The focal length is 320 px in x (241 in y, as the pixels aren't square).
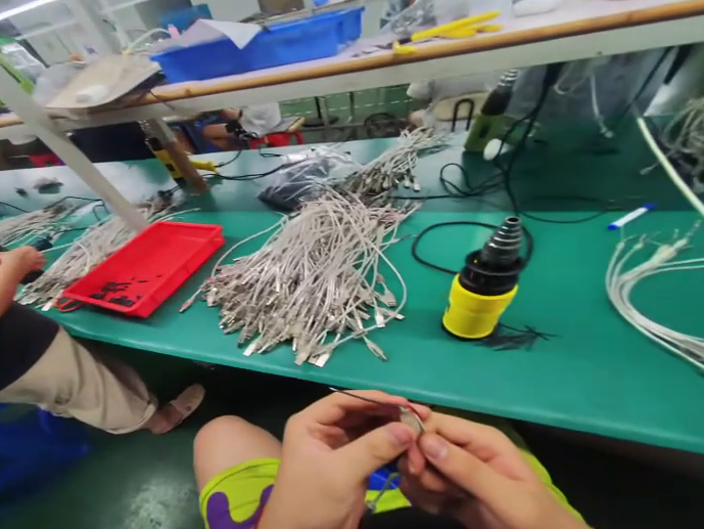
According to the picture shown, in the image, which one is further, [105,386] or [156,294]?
[105,386]

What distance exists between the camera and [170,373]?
1.089m

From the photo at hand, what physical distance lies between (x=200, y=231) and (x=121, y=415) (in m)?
0.740

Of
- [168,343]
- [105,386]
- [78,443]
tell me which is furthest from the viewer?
[78,443]

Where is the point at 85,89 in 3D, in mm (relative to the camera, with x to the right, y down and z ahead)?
(-492, -429, 537)

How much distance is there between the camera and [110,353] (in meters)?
0.814

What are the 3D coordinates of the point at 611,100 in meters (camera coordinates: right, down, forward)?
(0.717, -0.612, 1.083)

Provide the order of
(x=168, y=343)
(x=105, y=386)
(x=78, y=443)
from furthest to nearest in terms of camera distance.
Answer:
(x=78, y=443)
(x=105, y=386)
(x=168, y=343)

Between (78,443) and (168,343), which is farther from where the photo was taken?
(78,443)

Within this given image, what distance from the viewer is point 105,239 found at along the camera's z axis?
0.861 metres

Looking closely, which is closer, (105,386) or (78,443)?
(105,386)

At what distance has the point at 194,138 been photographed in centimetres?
234.3

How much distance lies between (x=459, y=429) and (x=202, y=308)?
59.0 cm

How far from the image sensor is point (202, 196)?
108.7 cm

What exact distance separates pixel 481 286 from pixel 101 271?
2.824 feet

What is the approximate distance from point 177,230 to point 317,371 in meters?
0.608

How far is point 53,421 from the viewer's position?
100.5 cm

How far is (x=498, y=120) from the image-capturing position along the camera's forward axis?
1025mm

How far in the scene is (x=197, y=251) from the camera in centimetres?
76.2

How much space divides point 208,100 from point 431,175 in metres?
0.703

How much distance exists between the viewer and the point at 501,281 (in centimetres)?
43.6

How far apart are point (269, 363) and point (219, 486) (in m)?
0.244

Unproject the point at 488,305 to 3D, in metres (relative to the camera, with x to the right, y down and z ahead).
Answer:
(0.175, 0.073, 0.463)
